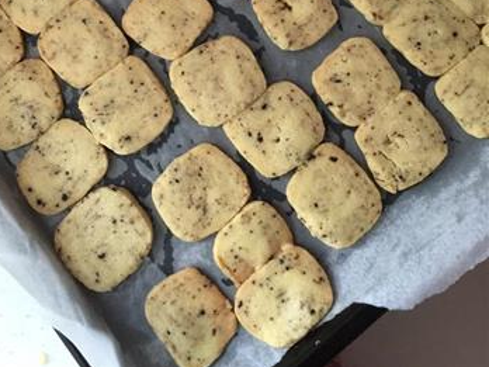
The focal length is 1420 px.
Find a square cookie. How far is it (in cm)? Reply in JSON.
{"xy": [335, 197], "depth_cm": 69.7}
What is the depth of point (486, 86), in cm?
71.2
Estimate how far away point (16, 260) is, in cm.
67.2
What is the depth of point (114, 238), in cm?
69.3
